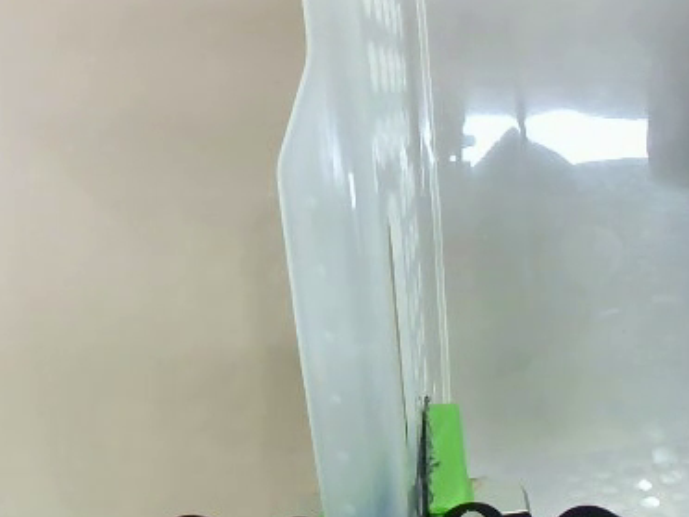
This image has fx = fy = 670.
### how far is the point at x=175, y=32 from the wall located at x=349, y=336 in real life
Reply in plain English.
Measured point to point, the wall located at x=349, y=336 and the point at x=175, y=32 are 120 mm apart.

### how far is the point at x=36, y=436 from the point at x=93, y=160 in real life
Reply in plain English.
Measured point to point, the point at x=93, y=160 and the point at x=36, y=436 are 108 mm apart.

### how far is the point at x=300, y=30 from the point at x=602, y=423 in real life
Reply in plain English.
Measured point to point, the point at x=602, y=423 and the point at x=300, y=30 are 140 mm apart.

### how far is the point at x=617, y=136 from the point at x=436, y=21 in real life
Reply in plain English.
Measured point to point, the point at x=436, y=21 and the point at x=617, y=136 are 55 mm apart.

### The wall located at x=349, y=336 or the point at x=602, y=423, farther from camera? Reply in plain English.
As for the wall located at x=349, y=336 and the point at x=602, y=423, the farther away is the point at x=602, y=423.

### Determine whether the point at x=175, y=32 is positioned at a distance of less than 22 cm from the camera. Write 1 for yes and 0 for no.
1

